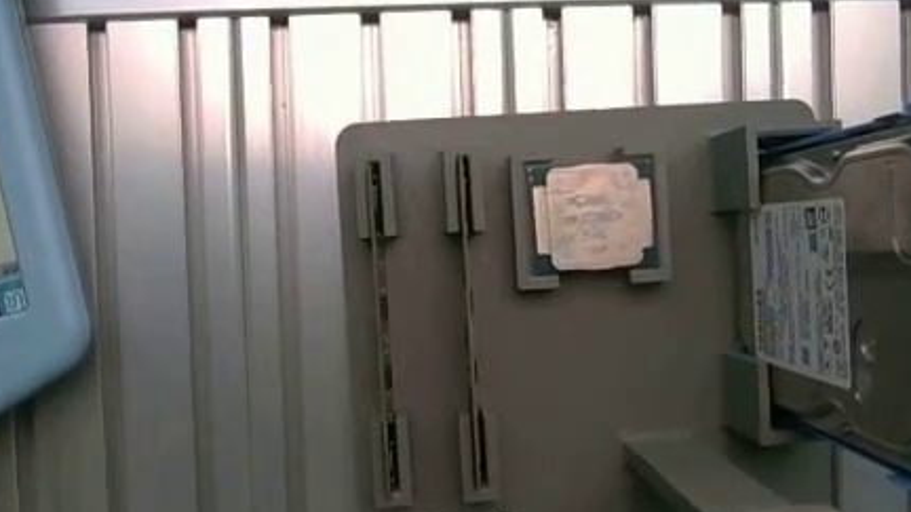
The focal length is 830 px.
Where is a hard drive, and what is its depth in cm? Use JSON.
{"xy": [895, 304], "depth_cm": 23.7}
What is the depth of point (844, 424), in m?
0.275
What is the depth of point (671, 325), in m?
0.359
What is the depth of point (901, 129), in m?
0.235
